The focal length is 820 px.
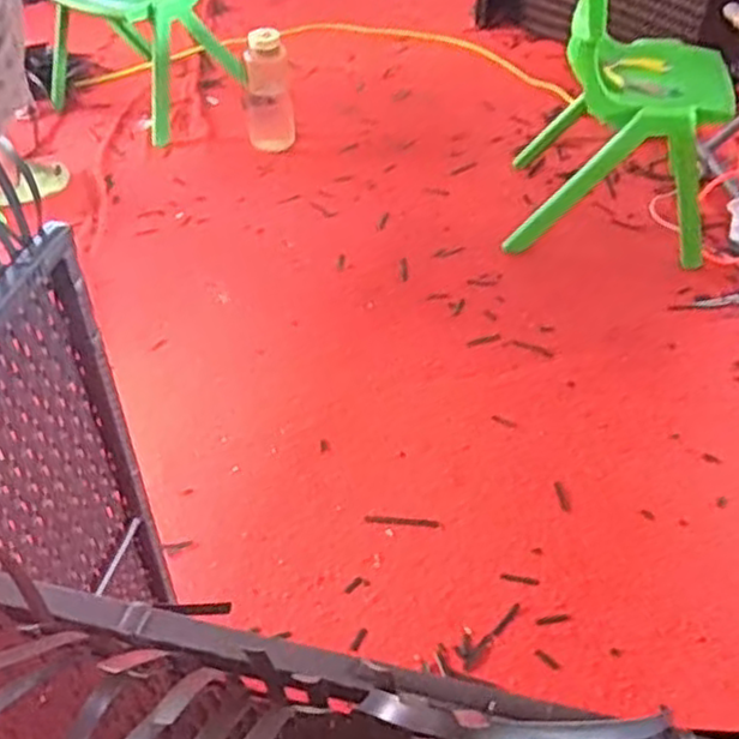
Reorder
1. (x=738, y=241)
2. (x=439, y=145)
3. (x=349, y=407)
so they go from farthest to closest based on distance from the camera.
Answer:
(x=439, y=145) → (x=738, y=241) → (x=349, y=407)

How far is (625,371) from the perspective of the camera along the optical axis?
57.45 inches

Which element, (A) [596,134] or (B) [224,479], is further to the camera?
(A) [596,134]

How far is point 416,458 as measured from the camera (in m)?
1.29

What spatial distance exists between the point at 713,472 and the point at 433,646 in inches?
21.62

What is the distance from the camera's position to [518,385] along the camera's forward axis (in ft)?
4.73

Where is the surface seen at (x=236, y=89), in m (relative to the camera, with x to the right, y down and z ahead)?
(-0.368, -0.750, 2.371)

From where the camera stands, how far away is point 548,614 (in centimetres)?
105.9

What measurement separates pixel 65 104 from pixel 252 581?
1.66 m

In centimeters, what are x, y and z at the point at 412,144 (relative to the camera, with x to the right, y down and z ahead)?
(10.2, -54.6, 215.5)

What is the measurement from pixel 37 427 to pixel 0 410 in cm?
5.3

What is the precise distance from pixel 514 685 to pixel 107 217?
133.8cm

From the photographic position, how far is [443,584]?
3.606ft

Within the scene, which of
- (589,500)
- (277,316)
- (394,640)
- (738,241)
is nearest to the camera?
(394,640)

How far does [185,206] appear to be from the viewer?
1.88 m

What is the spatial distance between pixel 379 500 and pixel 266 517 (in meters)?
0.17

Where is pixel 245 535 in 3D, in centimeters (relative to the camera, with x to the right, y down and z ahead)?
(-18.0, 24.2, 116.0)

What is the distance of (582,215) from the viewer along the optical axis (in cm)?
186.7

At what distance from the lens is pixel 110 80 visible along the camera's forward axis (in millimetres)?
2465

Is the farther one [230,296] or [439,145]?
[439,145]

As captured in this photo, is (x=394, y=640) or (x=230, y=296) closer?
(x=394, y=640)

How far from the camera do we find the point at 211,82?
2456 mm

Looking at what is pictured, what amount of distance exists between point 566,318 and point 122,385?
81.5 cm
